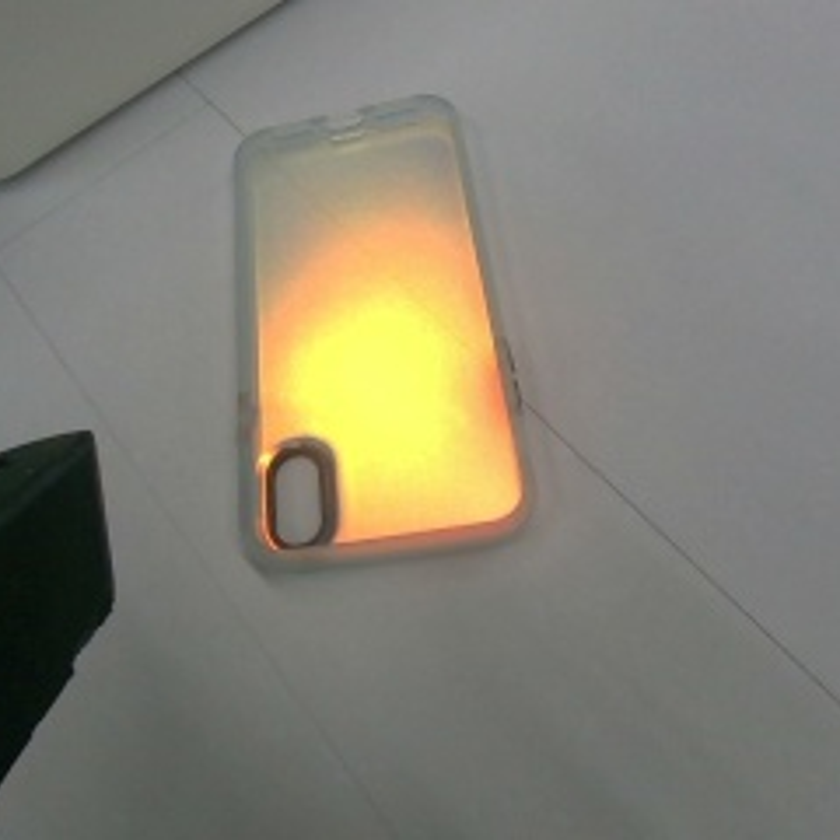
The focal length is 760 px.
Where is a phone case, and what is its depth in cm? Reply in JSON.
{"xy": [379, 397], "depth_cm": 21.3}
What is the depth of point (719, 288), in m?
0.213
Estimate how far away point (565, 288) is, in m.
0.219
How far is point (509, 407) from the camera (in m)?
0.206
